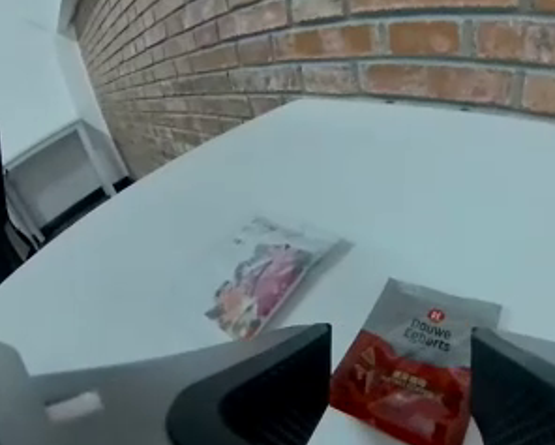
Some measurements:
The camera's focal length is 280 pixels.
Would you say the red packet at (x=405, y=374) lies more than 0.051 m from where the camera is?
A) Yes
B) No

A) Yes

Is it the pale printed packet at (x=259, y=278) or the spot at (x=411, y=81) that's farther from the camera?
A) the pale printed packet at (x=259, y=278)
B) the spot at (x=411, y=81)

B) the spot at (x=411, y=81)

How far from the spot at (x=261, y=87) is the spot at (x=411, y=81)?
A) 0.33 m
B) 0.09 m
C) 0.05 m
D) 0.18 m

A) 0.33 m

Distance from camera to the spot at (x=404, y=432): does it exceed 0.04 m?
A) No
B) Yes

B) Yes

